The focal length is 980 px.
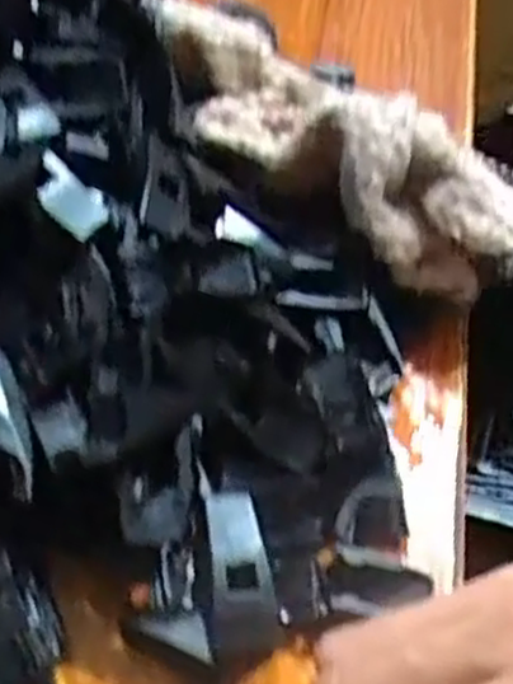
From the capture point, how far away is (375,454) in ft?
0.884

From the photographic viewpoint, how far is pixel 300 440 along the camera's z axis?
0.270m

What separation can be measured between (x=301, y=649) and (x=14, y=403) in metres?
0.099

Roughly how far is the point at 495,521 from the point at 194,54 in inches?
14.85

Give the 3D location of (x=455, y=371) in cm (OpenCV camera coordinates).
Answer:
(6.3, 1.0, 31.5)

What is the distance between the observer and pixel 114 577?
266mm

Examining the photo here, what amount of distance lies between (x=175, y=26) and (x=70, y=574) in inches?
7.59

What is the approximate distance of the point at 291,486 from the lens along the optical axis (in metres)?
0.264

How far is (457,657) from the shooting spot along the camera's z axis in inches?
7.48

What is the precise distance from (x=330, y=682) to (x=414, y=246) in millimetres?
154

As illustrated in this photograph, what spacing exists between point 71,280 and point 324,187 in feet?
0.328

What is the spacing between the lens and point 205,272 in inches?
10.94

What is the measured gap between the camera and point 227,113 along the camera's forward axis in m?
0.350

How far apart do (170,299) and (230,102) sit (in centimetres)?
10.7

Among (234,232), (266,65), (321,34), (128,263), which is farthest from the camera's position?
(321,34)

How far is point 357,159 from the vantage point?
310 mm

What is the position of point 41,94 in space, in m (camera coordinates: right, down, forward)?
(-0.064, -0.072, 0.301)

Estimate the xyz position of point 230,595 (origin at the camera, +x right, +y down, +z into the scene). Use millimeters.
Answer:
(-6, 63, 237)

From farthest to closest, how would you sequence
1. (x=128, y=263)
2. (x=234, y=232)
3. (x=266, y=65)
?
(x=266, y=65) → (x=234, y=232) → (x=128, y=263)

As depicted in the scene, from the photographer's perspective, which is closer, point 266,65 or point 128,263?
point 128,263

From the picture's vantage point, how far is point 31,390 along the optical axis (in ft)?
0.831

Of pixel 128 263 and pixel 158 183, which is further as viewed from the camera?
pixel 158 183

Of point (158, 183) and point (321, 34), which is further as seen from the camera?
point (321, 34)
